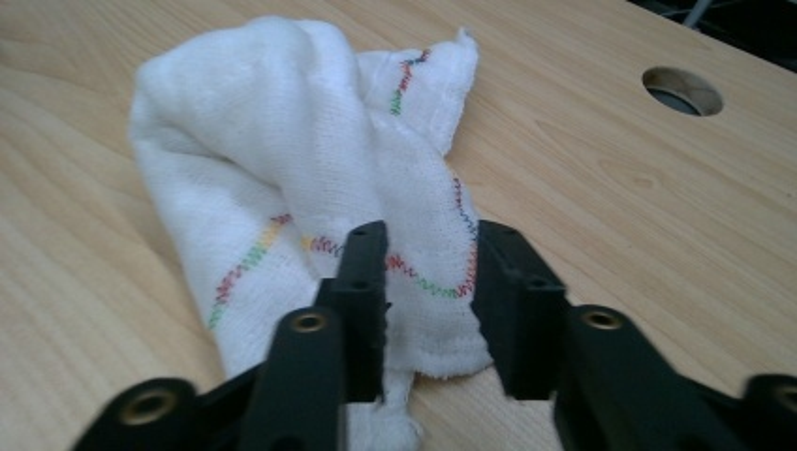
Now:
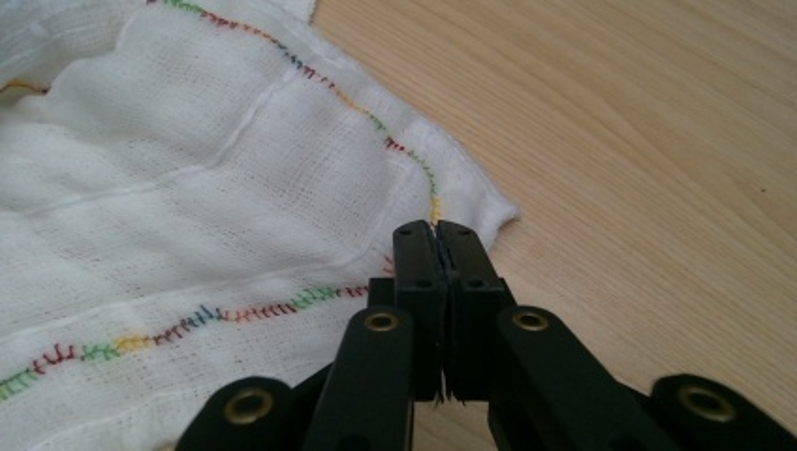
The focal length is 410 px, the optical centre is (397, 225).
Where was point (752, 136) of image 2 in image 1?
out of view
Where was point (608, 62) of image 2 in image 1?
[750, 317]
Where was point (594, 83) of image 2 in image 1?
[738, 348]
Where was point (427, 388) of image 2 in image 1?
on the gripper
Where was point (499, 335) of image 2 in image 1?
on the gripper
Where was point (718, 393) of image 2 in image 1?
on the gripper
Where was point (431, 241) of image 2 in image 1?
on the gripper
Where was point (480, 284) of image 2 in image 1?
on the gripper
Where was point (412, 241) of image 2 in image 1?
on the gripper
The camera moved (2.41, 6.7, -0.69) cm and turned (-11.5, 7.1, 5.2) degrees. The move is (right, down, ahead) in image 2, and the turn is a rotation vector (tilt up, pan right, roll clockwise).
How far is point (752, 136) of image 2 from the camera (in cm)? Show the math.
Same point in image 1: out of view, so can't triangulate
Depth by eye ≈ 18.6 cm
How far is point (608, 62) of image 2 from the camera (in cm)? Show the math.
Same point in image 1: (750, 317)
Lens distortion: small
Without the rotation = (750, 317) rotated by (11.5, -7.1, -5.2) degrees = (668, 202)
Shift in y = 202 − 62 = 140 px
Pixels from centre = 202 − 225 = -23 px
Depth = (focal length × move down − pixels from centre × move ahead) / shift = (410 × 6.7 − (-23) × (-0.69)) / 140 = (2747 − 15.87) / 140 = 2731.13 / 140 = 19.5 cm
